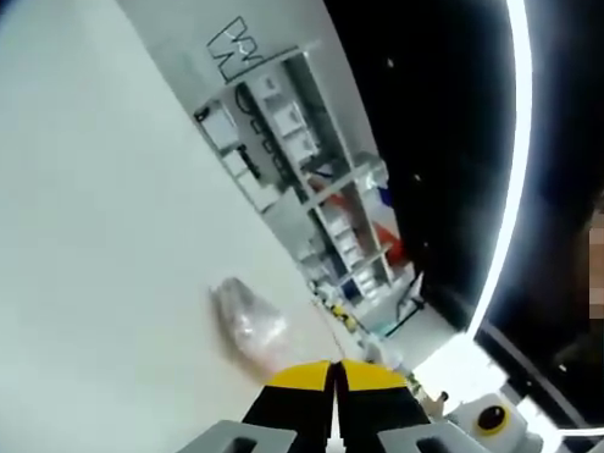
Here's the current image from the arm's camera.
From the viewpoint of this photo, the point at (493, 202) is 2.92m away.
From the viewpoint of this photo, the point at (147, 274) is 0.17m away.
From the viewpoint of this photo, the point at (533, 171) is 2.12m away.
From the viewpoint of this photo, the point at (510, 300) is 3.21m away.
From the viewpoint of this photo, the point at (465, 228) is 3.65m away.
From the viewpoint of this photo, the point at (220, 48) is 2.27m away.
